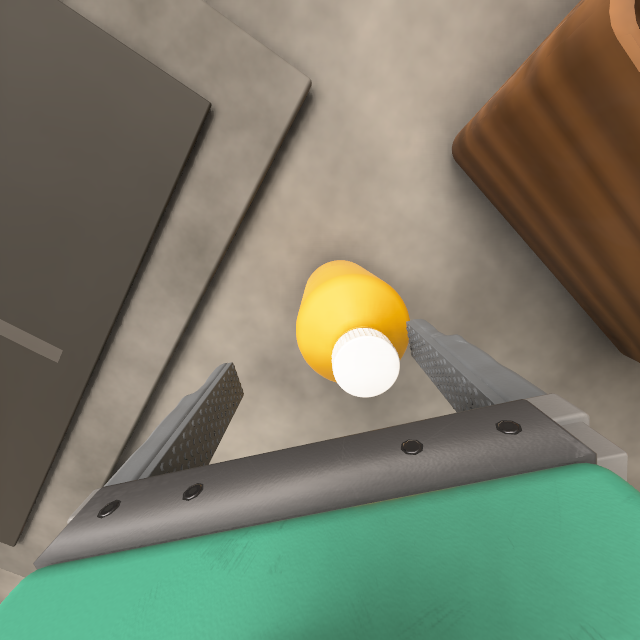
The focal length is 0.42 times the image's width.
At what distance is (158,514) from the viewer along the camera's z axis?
0.06 m

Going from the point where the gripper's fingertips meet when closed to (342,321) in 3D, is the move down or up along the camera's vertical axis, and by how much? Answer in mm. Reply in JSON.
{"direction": "up", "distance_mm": 24}

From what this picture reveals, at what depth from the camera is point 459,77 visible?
31.2cm

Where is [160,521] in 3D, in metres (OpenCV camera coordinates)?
(-0.033, 0.042, 0.060)

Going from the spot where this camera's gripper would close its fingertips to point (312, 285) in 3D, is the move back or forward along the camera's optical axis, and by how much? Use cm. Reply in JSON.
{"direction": "forward", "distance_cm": 6.5}

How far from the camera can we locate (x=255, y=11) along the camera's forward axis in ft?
0.97

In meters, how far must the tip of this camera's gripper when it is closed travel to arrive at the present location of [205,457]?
0.08

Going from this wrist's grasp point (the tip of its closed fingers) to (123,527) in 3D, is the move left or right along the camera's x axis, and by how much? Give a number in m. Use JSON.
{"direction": "left", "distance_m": 0.043}

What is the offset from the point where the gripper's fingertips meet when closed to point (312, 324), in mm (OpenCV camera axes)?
(-7, -22, 23)

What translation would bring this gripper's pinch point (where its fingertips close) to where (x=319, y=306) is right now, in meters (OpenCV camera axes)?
(-0.002, -0.034, 0.022)

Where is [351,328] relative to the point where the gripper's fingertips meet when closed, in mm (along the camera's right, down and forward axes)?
(18, -20, -8)

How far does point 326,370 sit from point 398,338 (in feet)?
0.19

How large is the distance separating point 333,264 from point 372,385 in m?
0.17

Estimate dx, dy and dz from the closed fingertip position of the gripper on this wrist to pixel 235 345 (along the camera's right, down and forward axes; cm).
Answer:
(-11.5, 1.0, 20.8)

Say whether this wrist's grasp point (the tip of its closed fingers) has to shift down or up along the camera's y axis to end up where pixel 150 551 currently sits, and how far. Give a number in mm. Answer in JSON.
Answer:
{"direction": "down", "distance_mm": 18}

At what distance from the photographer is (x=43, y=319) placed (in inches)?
13.95

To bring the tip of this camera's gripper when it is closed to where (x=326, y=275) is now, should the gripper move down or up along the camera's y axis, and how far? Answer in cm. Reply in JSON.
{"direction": "up", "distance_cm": 6.2}

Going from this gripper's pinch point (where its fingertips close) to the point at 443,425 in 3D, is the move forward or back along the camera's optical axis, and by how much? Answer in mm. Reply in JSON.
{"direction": "back", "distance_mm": 117}

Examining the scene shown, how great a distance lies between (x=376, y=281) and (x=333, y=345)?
63mm

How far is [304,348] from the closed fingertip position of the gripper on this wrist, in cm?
3.7
